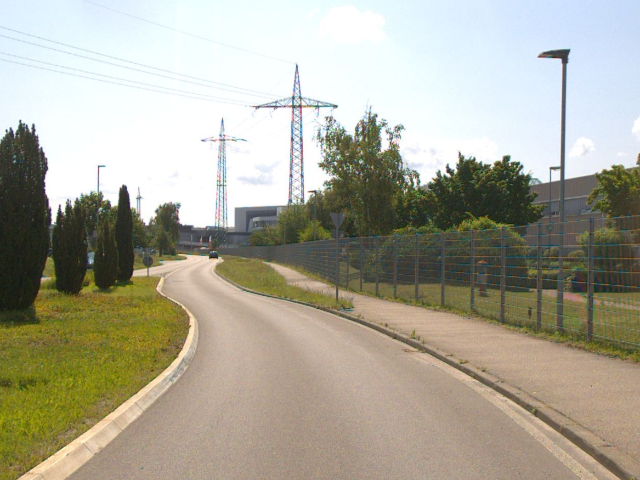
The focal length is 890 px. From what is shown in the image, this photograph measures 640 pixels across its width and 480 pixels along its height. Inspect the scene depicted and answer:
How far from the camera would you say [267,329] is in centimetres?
1947

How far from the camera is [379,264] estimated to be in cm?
3185

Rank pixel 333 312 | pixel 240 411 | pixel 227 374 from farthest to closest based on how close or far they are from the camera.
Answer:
pixel 333 312 → pixel 227 374 → pixel 240 411

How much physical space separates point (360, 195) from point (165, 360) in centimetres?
3670

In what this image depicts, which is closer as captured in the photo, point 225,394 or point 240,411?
point 240,411

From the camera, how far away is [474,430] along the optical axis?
27.0 feet

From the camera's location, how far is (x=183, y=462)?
6.75 meters

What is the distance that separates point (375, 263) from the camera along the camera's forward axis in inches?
1271

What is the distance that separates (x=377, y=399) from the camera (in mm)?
10057

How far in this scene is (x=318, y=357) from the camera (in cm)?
1420

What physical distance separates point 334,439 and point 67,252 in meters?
19.9

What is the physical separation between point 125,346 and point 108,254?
19498 mm

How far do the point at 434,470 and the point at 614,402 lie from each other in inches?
130

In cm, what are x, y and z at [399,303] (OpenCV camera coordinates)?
(255, 192, 2834)

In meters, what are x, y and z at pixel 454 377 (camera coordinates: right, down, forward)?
(1.85, 1.80, 12.14)

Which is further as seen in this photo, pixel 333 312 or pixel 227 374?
pixel 333 312

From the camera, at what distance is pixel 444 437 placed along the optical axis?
7897 mm

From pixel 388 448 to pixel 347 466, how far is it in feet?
2.36

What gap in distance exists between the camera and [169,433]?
7959 millimetres

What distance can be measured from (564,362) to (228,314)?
12.8 meters

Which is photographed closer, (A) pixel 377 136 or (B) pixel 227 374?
(B) pixel 227 374

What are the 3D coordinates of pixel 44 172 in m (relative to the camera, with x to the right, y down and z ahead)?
(-6.01, -1.40, 19.42)

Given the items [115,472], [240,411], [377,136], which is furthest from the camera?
[377,136]
